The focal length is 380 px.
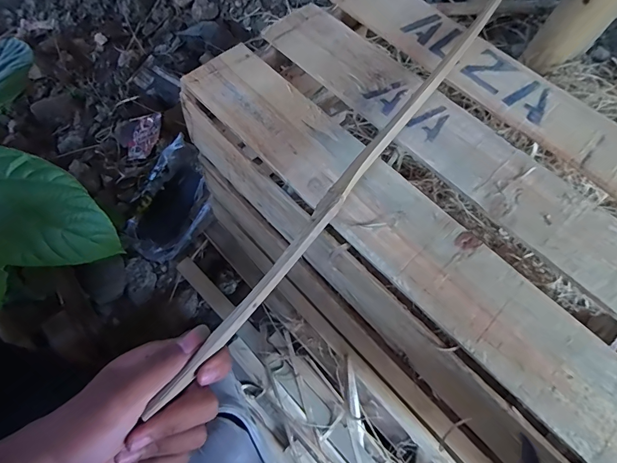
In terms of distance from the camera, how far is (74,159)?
2.504ft

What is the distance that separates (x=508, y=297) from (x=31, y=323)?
0.687 m

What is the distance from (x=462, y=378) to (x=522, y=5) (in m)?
1.153

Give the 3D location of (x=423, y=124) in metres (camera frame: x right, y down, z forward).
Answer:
(0.125, -0.119, 0.420)

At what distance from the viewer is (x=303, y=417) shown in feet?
2.075

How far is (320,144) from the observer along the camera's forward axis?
397 mm

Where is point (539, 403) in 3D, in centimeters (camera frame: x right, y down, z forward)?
(17.9, 13.3, 31.9)

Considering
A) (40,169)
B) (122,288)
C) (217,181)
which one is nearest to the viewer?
(40,169)

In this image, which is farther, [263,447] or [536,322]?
[263,447]

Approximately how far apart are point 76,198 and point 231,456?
0.398 m

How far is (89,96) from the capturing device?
0.837 m

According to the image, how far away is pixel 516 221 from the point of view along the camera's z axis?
382 mm

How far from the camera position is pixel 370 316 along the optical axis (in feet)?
1.394

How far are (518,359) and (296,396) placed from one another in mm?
400

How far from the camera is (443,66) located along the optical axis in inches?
16.65

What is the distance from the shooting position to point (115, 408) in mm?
224

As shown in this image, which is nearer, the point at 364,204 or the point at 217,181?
the point at 364,204

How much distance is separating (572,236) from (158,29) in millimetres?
998

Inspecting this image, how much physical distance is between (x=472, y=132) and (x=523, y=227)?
0.115 m

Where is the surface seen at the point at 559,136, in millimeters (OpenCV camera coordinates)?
(278, -108, 438)

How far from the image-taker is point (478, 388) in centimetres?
33.9

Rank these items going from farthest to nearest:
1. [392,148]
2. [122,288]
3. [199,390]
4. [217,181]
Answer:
[392,148]
[122,288]
[217,181]
[199,390]

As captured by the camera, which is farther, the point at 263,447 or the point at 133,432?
the point at 263,447
